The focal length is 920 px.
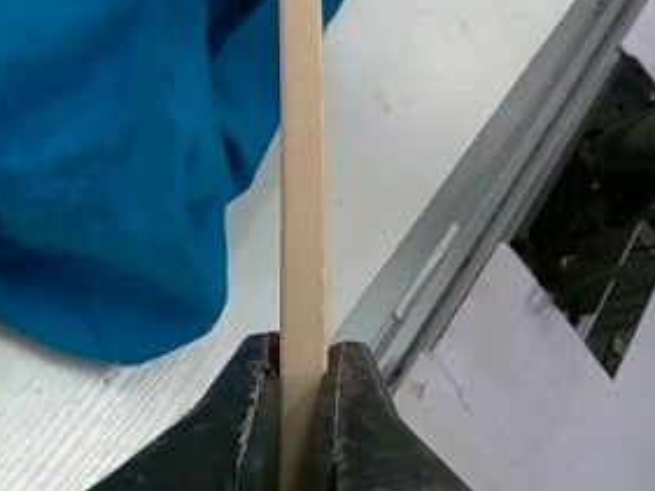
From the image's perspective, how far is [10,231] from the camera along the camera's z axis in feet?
1.069

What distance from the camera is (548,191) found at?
0.558m

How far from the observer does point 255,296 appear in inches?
16.74

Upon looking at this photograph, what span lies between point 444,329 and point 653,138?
0.177 metres

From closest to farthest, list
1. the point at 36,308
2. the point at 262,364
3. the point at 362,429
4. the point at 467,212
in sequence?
the point at 362,429
the point at 262,364
the point at 36,308
the point at 467,212

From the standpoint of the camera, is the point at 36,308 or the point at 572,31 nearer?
the point at 36,308

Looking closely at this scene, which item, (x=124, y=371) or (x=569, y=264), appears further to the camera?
(x=569, y=264)

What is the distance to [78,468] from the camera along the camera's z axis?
14.20 inches

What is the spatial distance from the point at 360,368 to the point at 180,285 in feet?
0.758

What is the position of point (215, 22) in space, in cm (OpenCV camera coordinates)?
(-4.5, -9.1, 37.5)

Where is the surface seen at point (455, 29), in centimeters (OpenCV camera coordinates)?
(7.7, -13.0, 55.1)

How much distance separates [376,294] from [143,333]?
0.142 m

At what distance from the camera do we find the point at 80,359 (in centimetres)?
37.2

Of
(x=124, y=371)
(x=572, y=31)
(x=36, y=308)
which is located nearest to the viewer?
(x=36, y=308)

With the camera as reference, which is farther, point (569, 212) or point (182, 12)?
point (569, 212)

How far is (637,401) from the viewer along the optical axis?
569 mm

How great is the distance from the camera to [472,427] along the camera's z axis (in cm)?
48.1

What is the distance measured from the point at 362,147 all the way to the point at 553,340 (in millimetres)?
165

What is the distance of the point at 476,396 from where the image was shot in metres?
0.488

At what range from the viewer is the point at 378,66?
506mm

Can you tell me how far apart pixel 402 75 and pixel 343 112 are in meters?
0.053

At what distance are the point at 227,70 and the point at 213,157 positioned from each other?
52mm

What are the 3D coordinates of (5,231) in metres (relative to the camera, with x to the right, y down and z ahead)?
(-0.114, -0.005, 0.328)
